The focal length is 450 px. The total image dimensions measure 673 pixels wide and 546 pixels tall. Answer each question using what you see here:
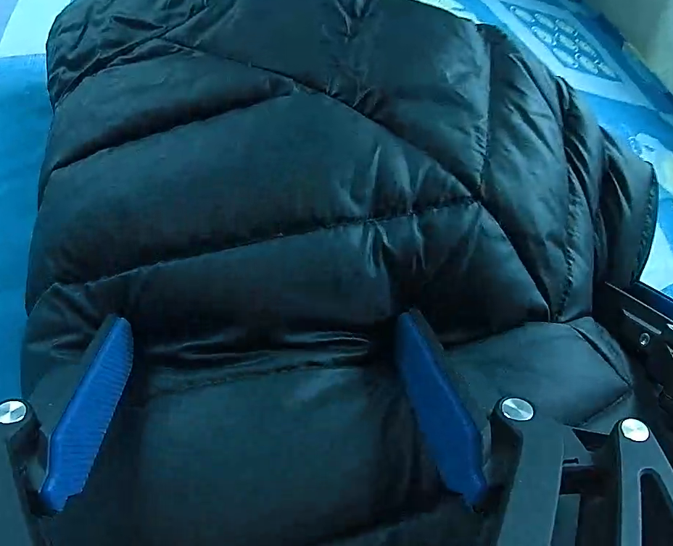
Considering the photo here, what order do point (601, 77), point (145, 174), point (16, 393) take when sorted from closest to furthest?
point (145, 174) < point (16, 393) < point (601, 77)

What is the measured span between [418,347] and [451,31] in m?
0.103

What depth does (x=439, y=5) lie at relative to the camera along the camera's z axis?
0.397 meters

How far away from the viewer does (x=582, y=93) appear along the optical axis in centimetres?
39.6

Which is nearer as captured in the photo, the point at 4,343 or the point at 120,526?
the point at 120,526

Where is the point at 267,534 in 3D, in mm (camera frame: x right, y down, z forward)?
(-13, 60, 88)

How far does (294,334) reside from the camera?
10.9cm

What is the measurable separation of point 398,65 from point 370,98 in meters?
0.015

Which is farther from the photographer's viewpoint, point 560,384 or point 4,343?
point 4,343

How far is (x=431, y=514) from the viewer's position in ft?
0.303

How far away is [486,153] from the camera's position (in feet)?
0.399

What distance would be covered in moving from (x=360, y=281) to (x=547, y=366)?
0.195 ft

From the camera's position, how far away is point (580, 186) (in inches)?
5.55

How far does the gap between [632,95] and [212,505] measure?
0.627m

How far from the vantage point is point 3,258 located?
15.3 centimetres

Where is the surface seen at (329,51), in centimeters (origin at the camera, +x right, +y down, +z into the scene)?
(0.0, -6.8, 12.6)

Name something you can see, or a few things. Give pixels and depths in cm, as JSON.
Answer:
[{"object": "black puffer jacket", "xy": [295, 188], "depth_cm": 11.0}]

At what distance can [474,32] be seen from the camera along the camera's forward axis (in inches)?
5.35
